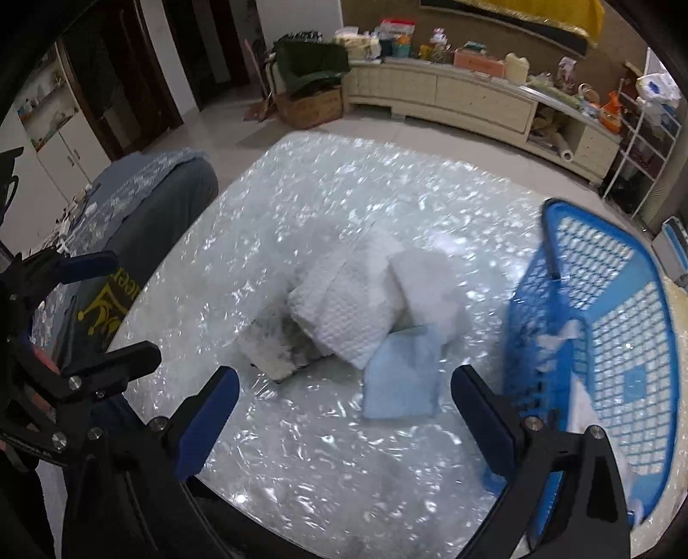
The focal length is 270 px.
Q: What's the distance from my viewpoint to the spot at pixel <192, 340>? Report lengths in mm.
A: The camera is 272 mm from the spot at pixel <192, 340>.
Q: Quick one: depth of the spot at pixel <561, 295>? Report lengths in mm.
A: The camera is 125 mm from the spot at pixel <561, 295>.
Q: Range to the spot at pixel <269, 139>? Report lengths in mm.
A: About 1339 mm.
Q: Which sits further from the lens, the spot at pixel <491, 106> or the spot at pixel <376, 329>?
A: The spot at pixel <491, 106> is farther.
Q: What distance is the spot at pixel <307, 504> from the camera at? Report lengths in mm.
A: Somewhere near 181 mm.
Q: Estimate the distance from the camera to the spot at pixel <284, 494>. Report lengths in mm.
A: Roughly 187 mm.
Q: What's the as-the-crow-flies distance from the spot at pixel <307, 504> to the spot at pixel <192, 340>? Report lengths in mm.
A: The distance is about 221 mm.
